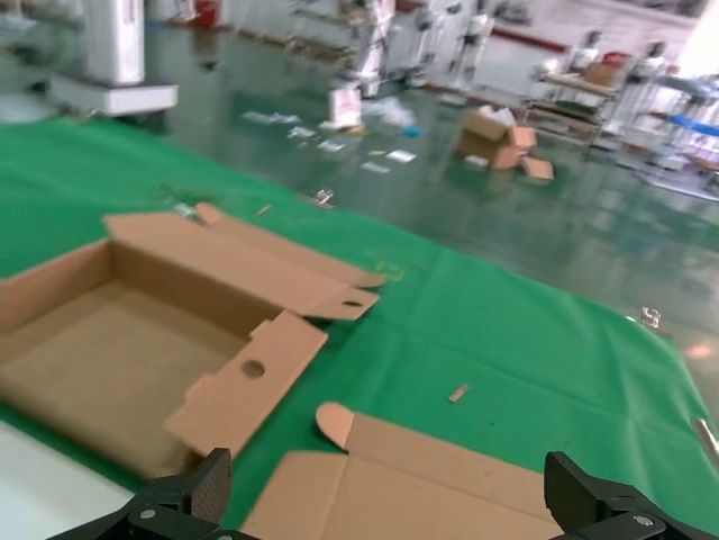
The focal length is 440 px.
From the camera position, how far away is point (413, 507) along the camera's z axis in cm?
33.9

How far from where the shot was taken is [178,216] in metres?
0.623

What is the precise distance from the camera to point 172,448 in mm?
296

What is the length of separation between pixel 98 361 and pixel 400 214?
251.6 cm

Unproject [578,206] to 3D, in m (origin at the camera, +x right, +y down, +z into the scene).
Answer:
(1.841, -0.566, 3.730)

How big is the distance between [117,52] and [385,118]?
8.839 ft

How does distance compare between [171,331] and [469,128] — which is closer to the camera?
[171,331]

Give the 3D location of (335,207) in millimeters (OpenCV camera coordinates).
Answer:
(-48, -119, 807)

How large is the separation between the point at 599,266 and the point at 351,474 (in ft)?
9.680

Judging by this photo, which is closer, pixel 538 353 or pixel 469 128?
pixel 538 353

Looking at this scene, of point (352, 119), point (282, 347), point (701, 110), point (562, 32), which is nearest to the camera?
point (282, 347)

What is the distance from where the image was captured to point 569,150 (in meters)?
5.294

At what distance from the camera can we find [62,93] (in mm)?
2606

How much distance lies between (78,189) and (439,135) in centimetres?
432.6

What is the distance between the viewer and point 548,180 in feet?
13.646

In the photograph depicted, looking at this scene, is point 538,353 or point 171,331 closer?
point 171,331

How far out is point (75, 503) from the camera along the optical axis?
0.282 metres

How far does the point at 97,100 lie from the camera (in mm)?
2585

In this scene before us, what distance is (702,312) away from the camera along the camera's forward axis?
102.33 inches

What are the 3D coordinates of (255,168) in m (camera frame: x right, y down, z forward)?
(-0.698, -0.687, 2.888)

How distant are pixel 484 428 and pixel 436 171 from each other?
11.175ft

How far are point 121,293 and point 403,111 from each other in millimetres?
5008

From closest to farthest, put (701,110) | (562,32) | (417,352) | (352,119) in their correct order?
(417,352) < (352,119) < (701,110) < (562,32)
